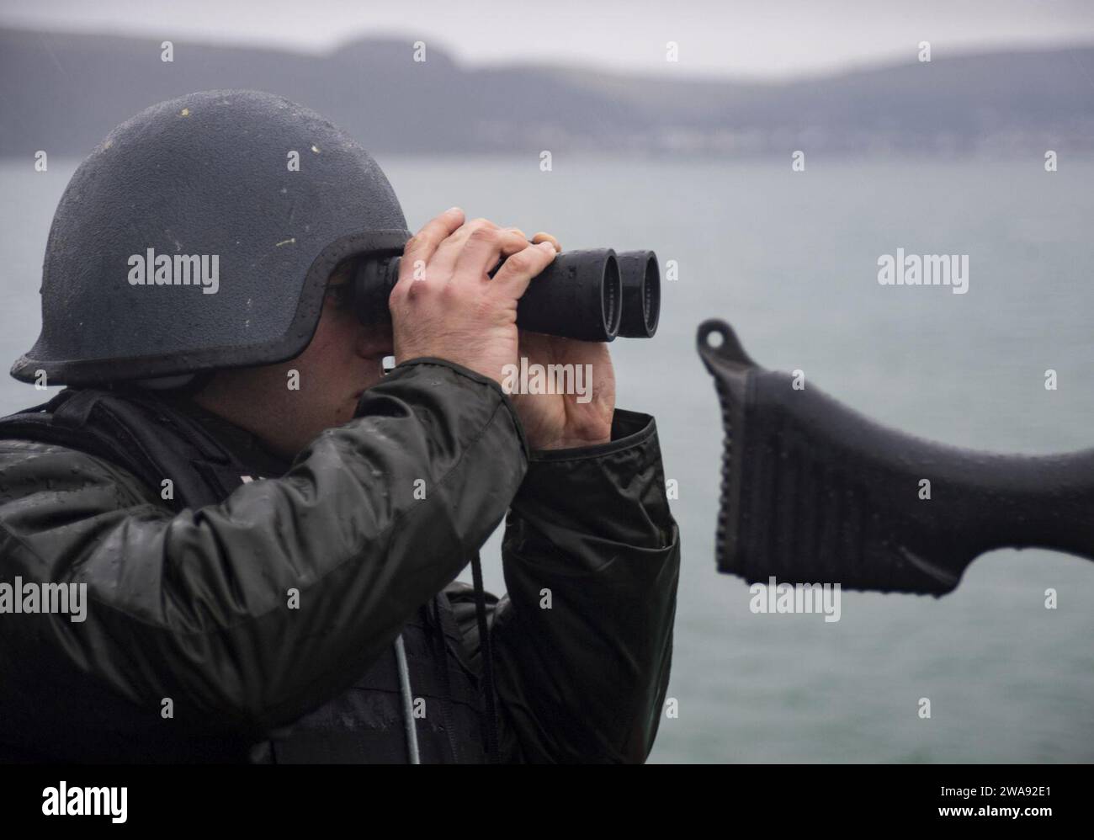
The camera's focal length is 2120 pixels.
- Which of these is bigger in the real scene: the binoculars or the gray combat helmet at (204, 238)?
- the gray combat helmet
